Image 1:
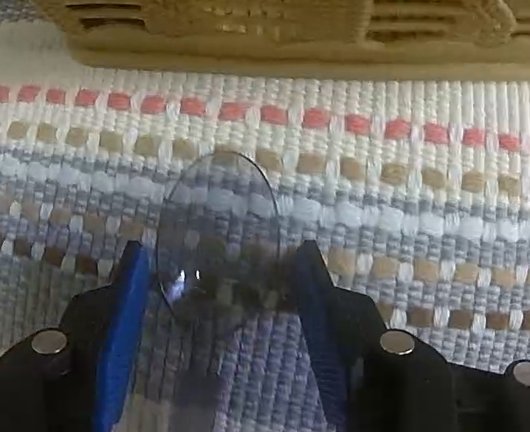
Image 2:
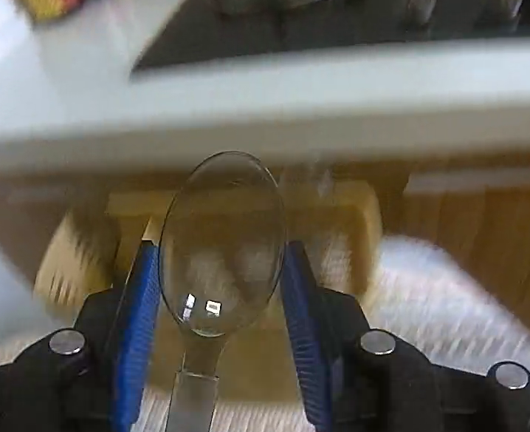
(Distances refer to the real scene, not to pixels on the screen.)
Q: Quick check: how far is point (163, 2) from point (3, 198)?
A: 37.9 cm
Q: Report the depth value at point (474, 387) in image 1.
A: 7.8 cm
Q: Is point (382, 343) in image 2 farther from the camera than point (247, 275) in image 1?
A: no
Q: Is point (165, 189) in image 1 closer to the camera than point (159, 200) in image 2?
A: yes
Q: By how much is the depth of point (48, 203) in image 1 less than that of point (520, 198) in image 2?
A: 27.5 cm
